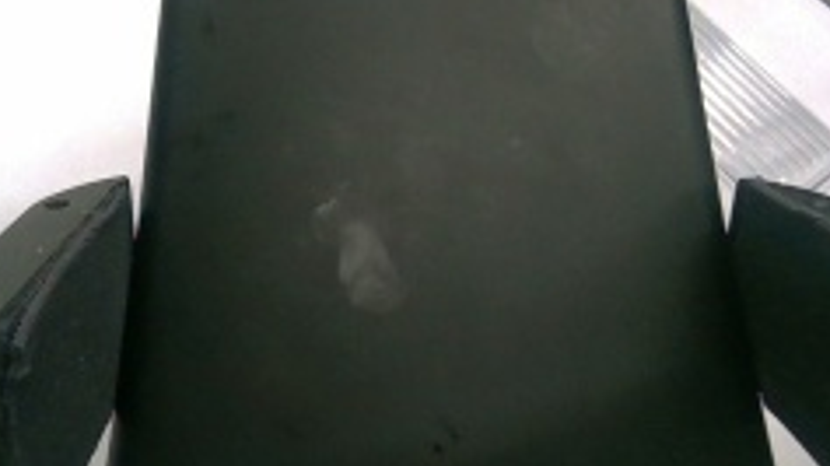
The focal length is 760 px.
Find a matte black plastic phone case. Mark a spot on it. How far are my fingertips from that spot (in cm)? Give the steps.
Where the fingertips would meet: at (418, 227), depth: about 11.2 cm
Matte black plastic phone case: at (439, 446), depth: about 8.6 cm
Ahead = object depth - fingertip depth = 8.6 - 11.2 = -2.6 cm
Right of the fingertips: about 0.0 cm
Down from the fingertips: about 2.4 cm
Distance = sqrt(ahead^2 + right^2 + down^2) = sqrt((-2.6)^2 + 0.0^2 + 2.4^2) = 3.5 cm
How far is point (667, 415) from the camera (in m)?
0.086
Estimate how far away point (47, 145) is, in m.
0.192
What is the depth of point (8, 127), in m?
0.192
